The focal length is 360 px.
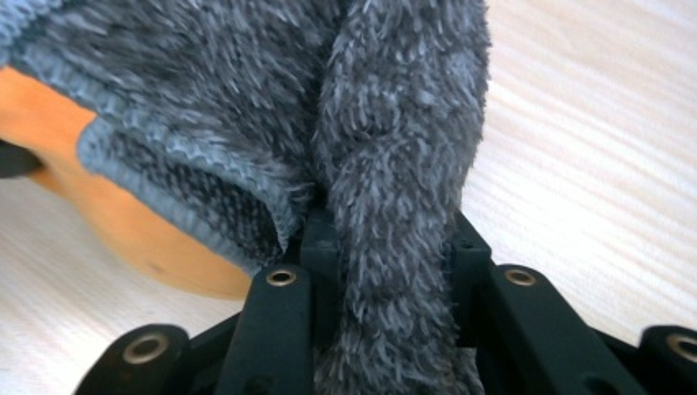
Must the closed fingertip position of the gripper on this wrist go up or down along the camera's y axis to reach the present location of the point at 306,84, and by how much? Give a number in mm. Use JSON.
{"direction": "up", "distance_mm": 38}

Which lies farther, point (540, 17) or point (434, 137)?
point (540, 17)

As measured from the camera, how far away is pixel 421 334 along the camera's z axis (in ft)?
0.237

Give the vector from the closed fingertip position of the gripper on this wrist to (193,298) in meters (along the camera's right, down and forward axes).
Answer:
(-0.079, 0.037, 0.049)

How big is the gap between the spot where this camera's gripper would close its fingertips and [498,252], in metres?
0.094

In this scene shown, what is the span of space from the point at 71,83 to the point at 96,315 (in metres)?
0.127

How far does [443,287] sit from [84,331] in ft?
0.527

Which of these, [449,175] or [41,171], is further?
[41,171]

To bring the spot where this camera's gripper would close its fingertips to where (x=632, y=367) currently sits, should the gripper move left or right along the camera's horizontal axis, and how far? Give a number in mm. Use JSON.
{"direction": "right", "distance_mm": 41}

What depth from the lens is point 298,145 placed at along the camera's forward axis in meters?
0.095

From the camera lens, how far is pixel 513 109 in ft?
0.674

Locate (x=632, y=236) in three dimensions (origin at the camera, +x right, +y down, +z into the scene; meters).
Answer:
(0.148, 0.020, 0.183)

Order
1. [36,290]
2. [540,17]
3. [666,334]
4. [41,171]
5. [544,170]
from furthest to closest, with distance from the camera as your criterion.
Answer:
1. [540,17]
2. [544,170]
3. [36,290]
4. [41,171]
5. [666,334]

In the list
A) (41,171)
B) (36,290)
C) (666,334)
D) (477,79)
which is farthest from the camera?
(36,290)

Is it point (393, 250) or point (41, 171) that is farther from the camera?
point (41, 171)

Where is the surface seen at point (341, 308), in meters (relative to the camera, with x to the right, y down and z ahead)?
(-0.001, 0.024, 0.077)

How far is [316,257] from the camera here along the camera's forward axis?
75 mm

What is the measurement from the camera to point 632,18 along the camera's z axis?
0.233 meters

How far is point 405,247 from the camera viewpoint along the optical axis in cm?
7.5

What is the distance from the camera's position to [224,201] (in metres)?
0.092

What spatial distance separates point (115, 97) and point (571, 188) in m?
0.206

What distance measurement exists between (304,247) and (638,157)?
21.6 cm

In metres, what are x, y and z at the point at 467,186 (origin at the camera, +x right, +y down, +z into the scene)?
(0.063, -0.006, 0.188)

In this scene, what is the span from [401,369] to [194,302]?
12.1 cm

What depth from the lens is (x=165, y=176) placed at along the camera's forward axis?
84 millimetres

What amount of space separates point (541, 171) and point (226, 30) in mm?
175

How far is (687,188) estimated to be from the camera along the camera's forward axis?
194 mm
